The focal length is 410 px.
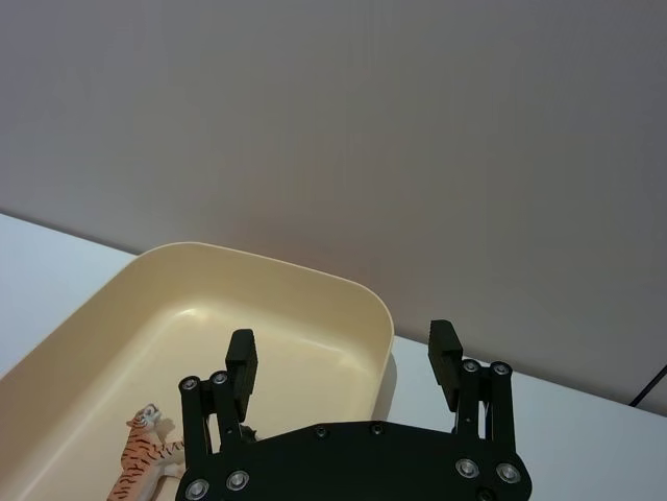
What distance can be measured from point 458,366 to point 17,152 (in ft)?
1.736

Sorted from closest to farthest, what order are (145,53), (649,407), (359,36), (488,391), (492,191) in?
(488,391) < (359,36) < (492,191) < (145,53) < (649,407)

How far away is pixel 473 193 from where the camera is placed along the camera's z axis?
10.77 inches

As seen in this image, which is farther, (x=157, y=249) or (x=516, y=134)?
(x=157, y=249)

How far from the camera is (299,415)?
34.1cm

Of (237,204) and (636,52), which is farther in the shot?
(237,204)

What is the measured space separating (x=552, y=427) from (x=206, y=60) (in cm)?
38.8

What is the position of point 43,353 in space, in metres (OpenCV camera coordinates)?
(-0.217, 0.077, 0.306)

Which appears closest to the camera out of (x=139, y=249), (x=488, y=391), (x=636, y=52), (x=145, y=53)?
(x=488, y=391)

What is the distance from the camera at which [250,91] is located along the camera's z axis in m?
0.289

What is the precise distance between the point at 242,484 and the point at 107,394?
31.4cm

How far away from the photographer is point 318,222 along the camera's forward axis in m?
0.349

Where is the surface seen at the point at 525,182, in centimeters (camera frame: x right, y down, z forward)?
(12.0, -4.3, 25.4)

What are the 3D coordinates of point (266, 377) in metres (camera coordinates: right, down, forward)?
(-0.059, 0.113, 0.368)

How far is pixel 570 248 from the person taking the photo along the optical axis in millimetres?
272

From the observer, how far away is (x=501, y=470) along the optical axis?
103 millimetres

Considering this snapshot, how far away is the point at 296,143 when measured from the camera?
11.97 inches

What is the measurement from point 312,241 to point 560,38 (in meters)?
0.234

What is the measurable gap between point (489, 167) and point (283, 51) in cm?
14.9

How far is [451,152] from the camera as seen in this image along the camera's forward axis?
0.261 meters

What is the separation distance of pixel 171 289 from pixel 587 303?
363 millimetres

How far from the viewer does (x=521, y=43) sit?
0.679 feet

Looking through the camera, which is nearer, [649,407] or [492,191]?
[492,191]
